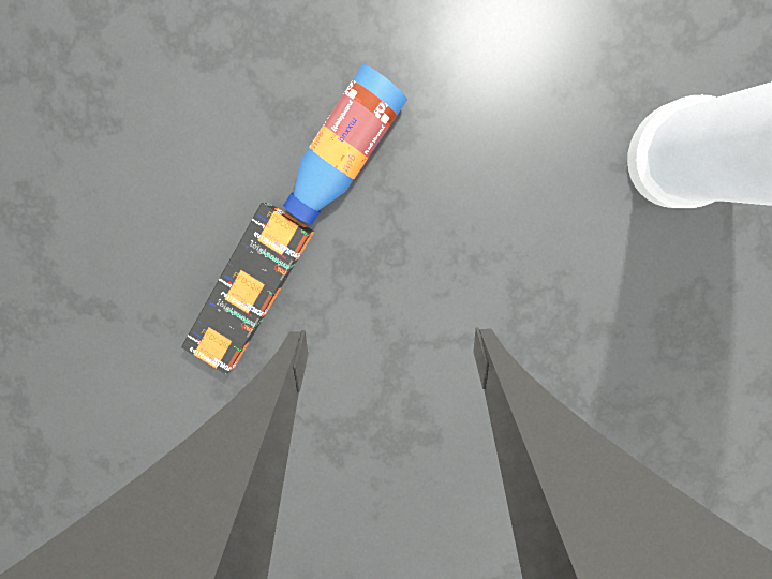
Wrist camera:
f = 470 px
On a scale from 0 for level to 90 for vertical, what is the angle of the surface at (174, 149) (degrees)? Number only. 0
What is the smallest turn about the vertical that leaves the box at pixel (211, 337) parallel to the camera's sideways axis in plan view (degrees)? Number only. 58
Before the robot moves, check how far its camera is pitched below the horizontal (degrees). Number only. 78
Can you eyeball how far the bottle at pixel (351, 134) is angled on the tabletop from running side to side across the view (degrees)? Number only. 54
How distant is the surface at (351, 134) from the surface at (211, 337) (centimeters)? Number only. 22.6
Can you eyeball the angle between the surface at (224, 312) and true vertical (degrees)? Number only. 90
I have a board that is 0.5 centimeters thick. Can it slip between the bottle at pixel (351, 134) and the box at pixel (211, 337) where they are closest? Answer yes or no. yes
